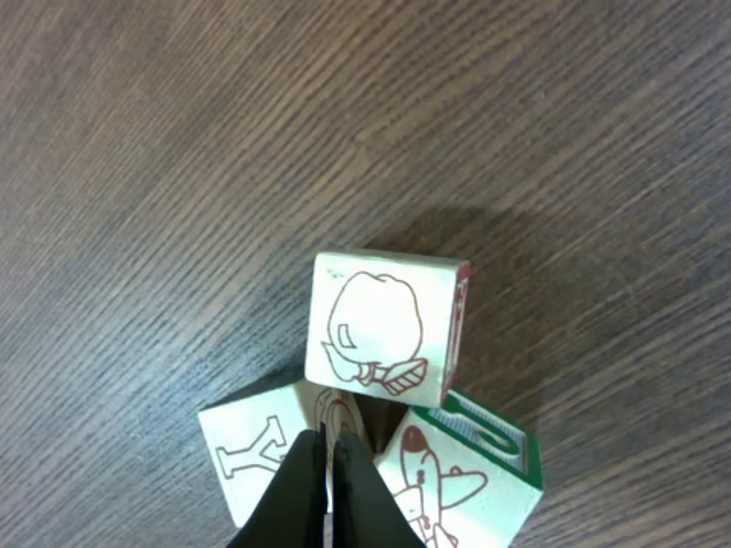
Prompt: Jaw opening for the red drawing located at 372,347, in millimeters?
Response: 19

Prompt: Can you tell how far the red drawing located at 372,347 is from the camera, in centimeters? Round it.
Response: 10

